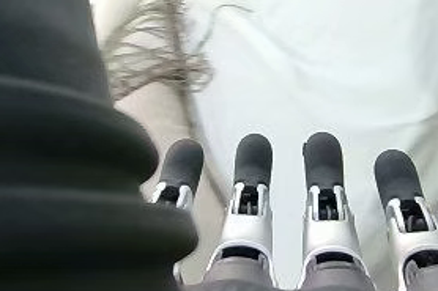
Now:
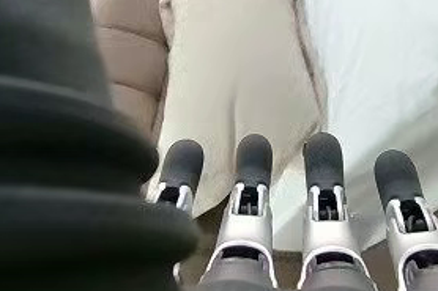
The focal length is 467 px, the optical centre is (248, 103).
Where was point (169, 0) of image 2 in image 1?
hidden
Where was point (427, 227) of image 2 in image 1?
on the gripper
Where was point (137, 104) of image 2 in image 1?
out of view
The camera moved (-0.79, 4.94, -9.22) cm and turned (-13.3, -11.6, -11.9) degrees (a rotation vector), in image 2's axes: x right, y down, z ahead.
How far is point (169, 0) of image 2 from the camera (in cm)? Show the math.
In image 1: hidden, so can't triangulate
Estimated depth ≈ 128.9 cm
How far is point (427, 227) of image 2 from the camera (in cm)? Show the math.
In image 1: it moves with the camera, so can't triangulate
Estimated depth ≈ 14.2 cm
